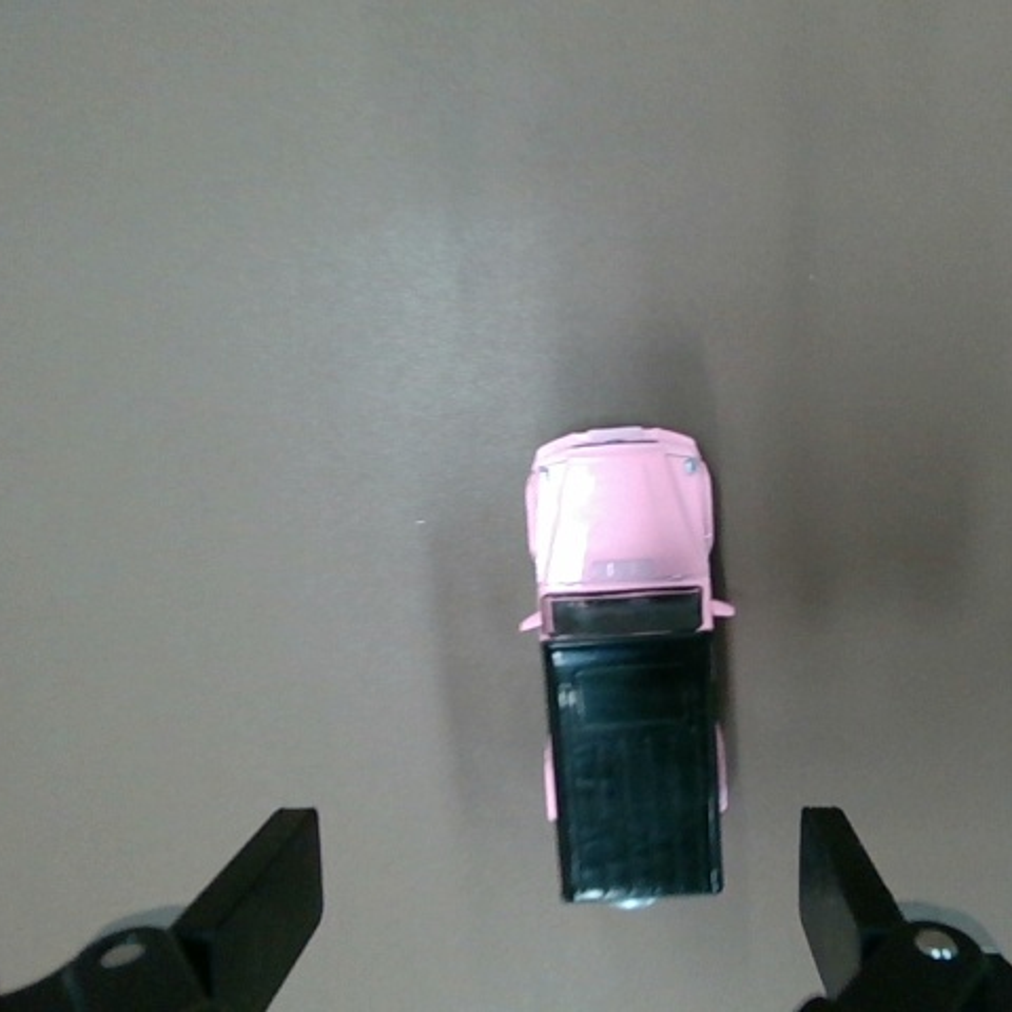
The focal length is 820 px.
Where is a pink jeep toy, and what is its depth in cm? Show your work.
Location: (618, 496)
Endpoints: (600, 431), (666, 895)
Span in the image = √((666 - 600)² + (895 - 431)²) = 469 px
Physical span ≈ 12.1 cm
Depth = focal length × physical span / span in the image = 820 × 12.1 / 469 = 21.2 cm
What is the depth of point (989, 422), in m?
0.240
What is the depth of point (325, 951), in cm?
25.9
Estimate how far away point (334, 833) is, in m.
0.255
